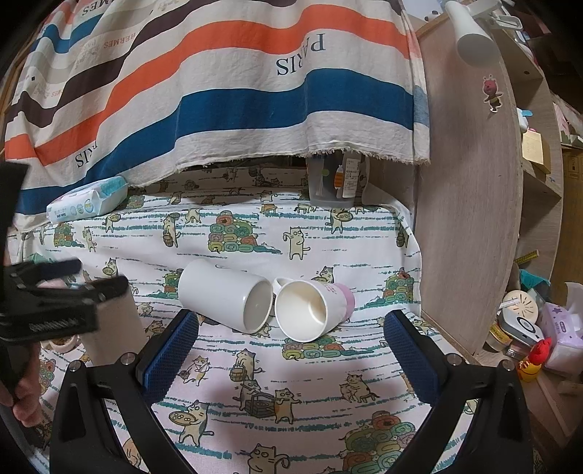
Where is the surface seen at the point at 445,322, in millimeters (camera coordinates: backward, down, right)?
(-263, 114, 231)

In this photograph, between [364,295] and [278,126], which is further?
[364,295]

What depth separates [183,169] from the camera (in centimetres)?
27.9

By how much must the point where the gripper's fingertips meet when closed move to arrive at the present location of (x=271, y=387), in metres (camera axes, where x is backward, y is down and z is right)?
(-0.065, 0.107, -0.021)

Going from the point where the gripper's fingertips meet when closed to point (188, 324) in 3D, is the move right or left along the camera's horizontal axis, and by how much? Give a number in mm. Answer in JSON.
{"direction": "left", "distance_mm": 52}

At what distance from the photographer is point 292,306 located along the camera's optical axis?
1.014ft

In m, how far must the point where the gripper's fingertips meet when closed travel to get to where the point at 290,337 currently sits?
0.163

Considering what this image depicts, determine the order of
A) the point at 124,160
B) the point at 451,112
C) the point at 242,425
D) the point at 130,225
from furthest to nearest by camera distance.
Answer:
the point at 124,160 → the point at 130,225 → the point at 451,112 → the point at 242,425

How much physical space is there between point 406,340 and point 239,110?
330 millimetres

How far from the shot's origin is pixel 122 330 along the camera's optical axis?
0.150 m

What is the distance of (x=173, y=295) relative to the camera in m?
0.354

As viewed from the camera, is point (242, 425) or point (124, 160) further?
point (124, 160)

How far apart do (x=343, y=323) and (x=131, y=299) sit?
0.934ft

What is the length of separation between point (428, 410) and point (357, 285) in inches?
9.69

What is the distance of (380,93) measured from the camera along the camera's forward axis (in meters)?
0.237

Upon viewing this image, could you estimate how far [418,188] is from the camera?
331 millimetres

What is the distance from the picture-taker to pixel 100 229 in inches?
11.76

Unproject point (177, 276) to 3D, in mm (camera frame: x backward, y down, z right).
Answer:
(-349, 52, -195)

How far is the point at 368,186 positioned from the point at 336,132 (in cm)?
19.7

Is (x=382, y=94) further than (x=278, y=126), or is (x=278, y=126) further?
(x=278, y=126)

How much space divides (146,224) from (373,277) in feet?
1.302

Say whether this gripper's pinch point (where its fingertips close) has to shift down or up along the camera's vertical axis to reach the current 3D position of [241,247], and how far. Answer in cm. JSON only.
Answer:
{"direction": "up", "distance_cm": 3.5}

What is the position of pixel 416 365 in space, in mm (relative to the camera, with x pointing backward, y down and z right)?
(-70, 48, 50)

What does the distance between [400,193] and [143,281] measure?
0.506 metres

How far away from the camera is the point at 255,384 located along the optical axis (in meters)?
0.195

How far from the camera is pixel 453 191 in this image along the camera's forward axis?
251mm

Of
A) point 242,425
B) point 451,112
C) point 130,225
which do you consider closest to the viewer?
point 242,425
